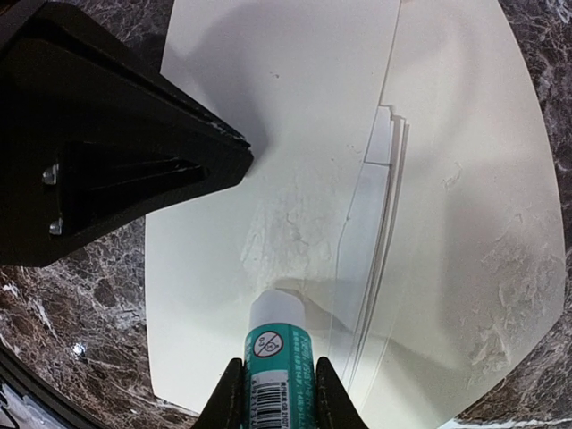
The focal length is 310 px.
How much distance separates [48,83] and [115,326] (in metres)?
0.141

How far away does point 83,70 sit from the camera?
0.052 metres

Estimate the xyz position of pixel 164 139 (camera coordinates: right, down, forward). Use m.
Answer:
(-0.029, -0.019, 0.072)

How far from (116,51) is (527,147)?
14.1cm

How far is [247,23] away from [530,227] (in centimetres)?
13.7

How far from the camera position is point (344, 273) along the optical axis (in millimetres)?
110

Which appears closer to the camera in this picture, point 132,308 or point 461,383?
point 461,383

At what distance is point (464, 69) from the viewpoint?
0.290ft

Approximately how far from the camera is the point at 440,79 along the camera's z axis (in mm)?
91

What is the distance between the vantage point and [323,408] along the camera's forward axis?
0.209ft

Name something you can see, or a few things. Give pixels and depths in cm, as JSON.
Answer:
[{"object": "green-labelled white glue stick", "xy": [275, 344], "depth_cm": 8.5}]

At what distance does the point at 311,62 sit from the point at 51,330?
227 millimetres

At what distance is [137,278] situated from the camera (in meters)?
0.134

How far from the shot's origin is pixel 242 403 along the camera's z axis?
7.0 centimetres

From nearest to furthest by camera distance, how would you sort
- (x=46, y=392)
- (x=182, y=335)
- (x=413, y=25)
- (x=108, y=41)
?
(x=108, y=41), (x=413, y=25), (x=182, y=335), (x=46, y=392)

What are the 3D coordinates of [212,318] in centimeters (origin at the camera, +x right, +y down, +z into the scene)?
(-2.8, 4.5, 12.6)

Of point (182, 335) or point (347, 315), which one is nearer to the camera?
point (347, 315)

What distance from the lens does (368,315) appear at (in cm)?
11.0
